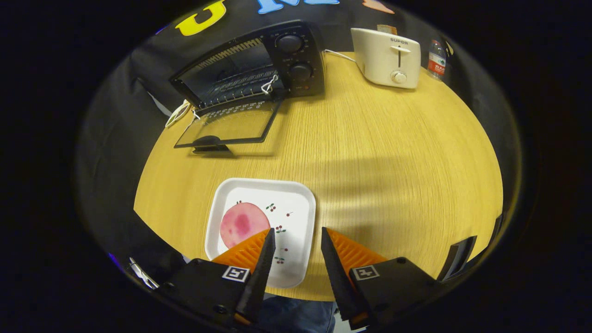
The distance from the camera to the black toaster oven at pixel (x=259, y=64) is 0.319 m.
The Euclidean distance from the square white plate at pixel (x=296, y=203) to the point at (x=345, y=258) measures 0.108 m.
The distance from the camera to the point at (x=201, y=77) comes out to 0.261 m.
When the point at (x=345, y=258) and the square white plate at pixel (x=296, y=203) are compared by camera distance, the farther is the square white plate at pixel (x=296, y=203).
In camera coordinates, the table at pixel (x=393, y=152) has a depth of 0.178 m.
